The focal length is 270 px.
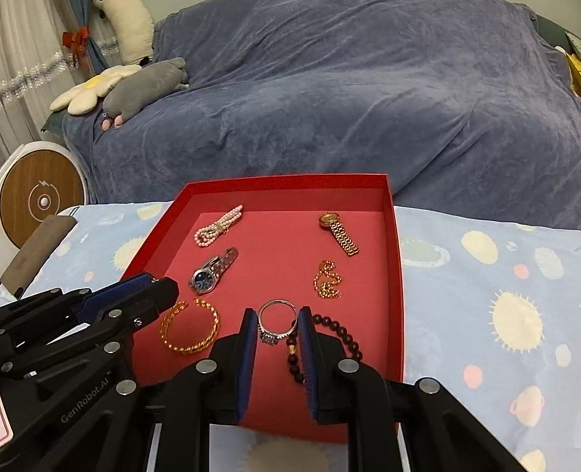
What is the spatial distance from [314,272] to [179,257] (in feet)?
0.514

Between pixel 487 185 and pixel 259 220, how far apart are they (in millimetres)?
639

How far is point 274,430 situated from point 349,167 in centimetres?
64.0

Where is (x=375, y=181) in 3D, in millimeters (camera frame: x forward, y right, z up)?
(267, 89, 57)

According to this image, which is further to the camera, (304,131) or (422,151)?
(304,131)

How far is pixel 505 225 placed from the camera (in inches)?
9.83

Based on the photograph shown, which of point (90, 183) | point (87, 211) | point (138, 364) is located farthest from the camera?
point (90, 183)

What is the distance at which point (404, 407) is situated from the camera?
63 millimetres

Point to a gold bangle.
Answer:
(190, 327)

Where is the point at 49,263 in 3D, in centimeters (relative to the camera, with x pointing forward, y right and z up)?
(33.3, -43.1, -4.5)

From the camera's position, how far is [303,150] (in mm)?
699

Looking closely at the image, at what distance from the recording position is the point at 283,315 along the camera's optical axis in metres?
0.214

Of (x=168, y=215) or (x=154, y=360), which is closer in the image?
(x=154, y=360)

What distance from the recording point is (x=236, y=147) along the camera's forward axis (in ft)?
2.457

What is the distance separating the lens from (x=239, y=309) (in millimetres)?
232

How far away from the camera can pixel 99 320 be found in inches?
3.89

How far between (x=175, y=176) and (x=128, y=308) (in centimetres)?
84.7

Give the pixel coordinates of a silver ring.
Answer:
[276,320]

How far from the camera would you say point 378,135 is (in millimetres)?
621
